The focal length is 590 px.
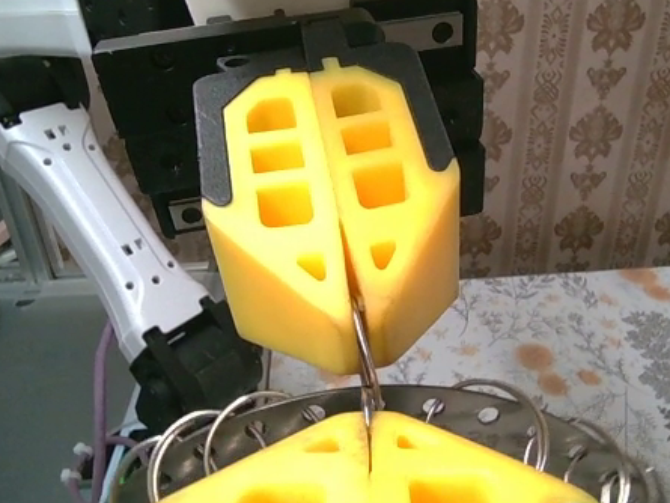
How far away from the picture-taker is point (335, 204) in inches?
4.34

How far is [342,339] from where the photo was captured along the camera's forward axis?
0.100m

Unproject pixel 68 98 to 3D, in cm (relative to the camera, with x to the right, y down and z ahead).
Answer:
(-20.0, -11.5, 44.3)

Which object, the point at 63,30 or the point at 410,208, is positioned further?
the point at 63,30

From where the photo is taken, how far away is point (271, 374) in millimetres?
597

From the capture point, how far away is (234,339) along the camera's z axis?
437 mm

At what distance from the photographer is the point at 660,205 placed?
76.5 cm

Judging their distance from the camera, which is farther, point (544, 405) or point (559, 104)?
point (559, 104)

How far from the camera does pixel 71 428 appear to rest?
0.553 m

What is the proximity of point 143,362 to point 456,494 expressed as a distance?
37.6cm

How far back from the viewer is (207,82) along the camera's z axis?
0.134 meters

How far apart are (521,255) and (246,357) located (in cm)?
48.8

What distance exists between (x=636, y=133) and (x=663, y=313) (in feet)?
0.745

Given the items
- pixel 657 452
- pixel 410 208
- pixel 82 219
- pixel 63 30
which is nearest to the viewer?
pixel 410 208

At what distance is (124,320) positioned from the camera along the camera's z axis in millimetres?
422

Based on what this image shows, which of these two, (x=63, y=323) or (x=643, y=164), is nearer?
(x=63, y=323)

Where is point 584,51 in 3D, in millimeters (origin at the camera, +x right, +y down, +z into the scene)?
(290, -231, 655)

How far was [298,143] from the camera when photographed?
0.392 ft

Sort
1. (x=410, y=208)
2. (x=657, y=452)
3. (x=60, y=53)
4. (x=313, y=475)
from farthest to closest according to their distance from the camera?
(x=657, y=452) → (x=60, y=53) → (x=410, y=208) → (x=313, y=475)

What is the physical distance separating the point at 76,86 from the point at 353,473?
445 mm

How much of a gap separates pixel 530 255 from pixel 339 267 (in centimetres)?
74.6

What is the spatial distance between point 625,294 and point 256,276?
67.9 cm

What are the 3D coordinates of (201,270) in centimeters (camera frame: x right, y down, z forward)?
(-17.1, 2.3, 76.5)
